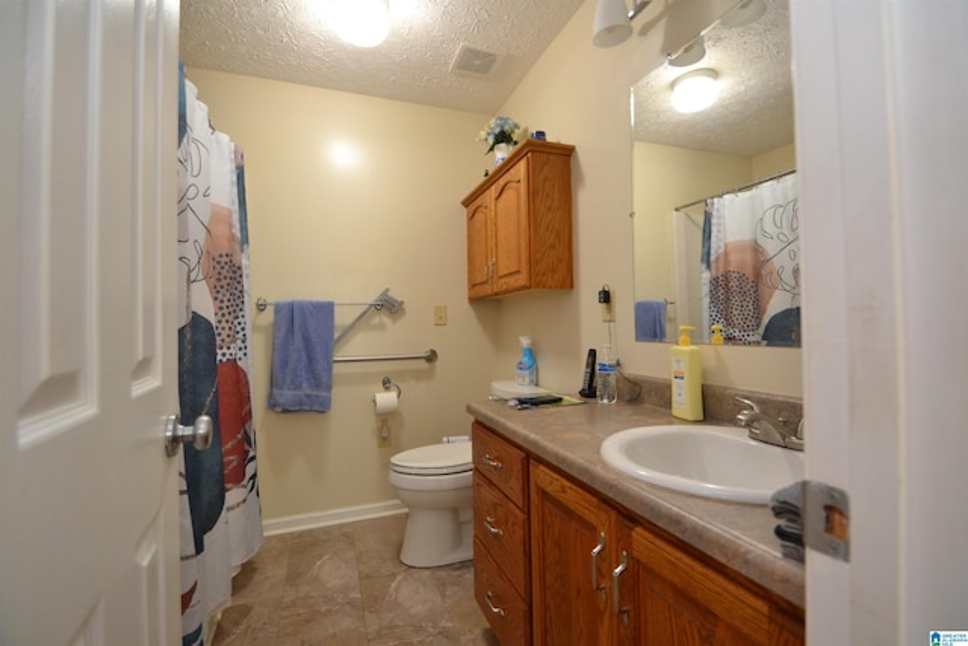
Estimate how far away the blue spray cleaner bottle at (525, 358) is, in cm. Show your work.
Edges: (527, 336), (527, 385)
Actual span ≈ 25.9 cm
Span in pixels = 385 - 336 = 49 px
Focal length ≈ 380 px
Distance from the camera = focal length × actual span / span in pixels = 380 × 25.9 / 49 = 200.9 cm
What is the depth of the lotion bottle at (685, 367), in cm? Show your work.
Edges: (686, 325), (687, 421)
Actual span ≈ 26.9 cm
Span in pixels = √((687 - 686)² + (421 - 325)²) = 96 px
Distance from the camera = focal length × actual span / span in pixels = 380 × 26.9 / 96 = 106.5 cm
